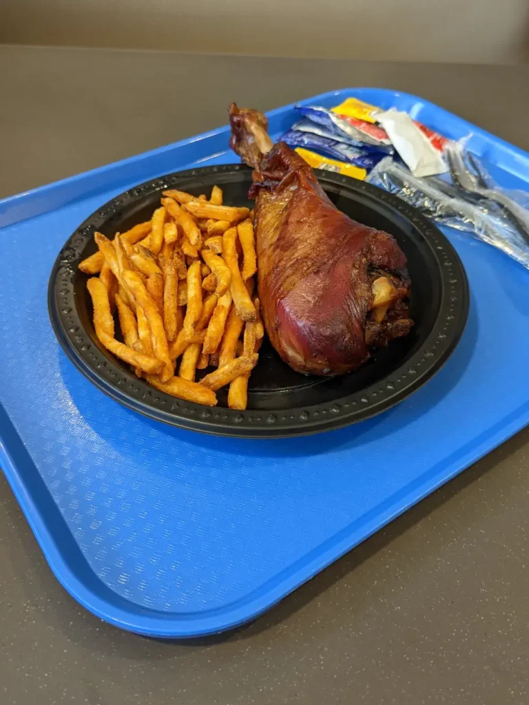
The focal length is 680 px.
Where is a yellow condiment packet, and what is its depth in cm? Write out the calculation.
Position in the image: (331, 164)
Opposite edges: (295, 150), (365, 176)
Span in the image = sqrt((365 - 295)^2 + (176 - 150)^2) = 75 px
Physical span ≈ 6.5 cm
Depth = focal length * physical span / span in the image = 680 * 6.5 / 75 = 58.9 cm
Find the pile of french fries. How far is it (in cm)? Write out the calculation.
Position in the image: (182, 296)
Opposite edges: (164, 193), (204, 404)
Span in the image = sqrt((204 - 164)^2 + (404 - 193)^2) = 215 px
Physical span ≈ 13.0 cm
Depth = focal length * physical span / span in the image = 680 * 13.0 / 215 = 41.1 cm
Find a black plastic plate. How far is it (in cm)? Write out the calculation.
Position in the image: (271, 376)
Opposite edges: (52, 314), (463, 322)
Span in the image = sqrt((463 - 52)^2 + (322 - 314)^2) = 411 px
Physical span ≈ 24.5 cm
Depth = focal length * physical span / span in the image = 680 * 24.5 / 411 = 40.5 cm
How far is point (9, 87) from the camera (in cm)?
72.9
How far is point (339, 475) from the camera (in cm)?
36.9
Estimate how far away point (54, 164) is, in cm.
61.0
